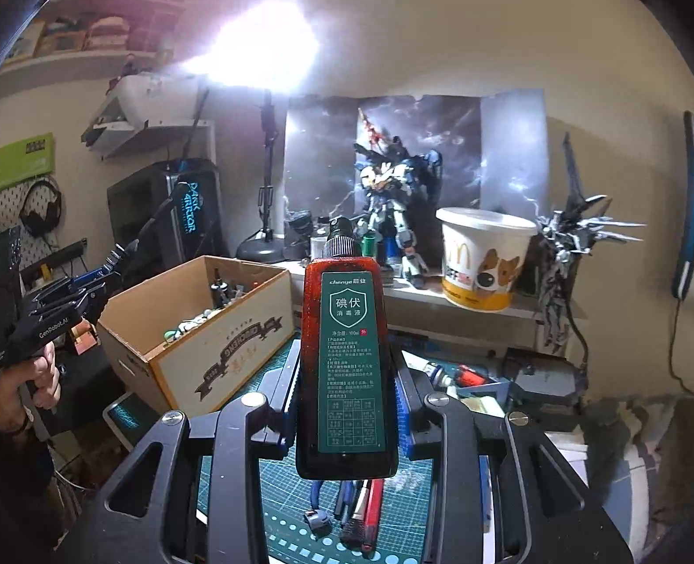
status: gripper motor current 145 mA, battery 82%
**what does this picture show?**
it shows a gripper holding up a bottle in front of a messy workbench with model figures behind it.

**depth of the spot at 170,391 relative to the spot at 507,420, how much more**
Approximately 0.217 m.

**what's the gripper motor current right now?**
145 mA

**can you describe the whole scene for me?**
a black gripper is holding a reddish-brown bottle with a green label over a cluttered hobby desk. there's an open box, some tools on a green mat, and a shelf behind with model robots and a white and yellow bucket. a bright lamp lights the desk, and someone's hand is visible at the left.

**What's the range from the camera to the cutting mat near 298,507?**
Approximately 0.238 m.

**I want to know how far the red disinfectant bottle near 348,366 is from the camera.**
Approximately 0.093 m.

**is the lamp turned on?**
yes, the lamp is on and shining brightly.

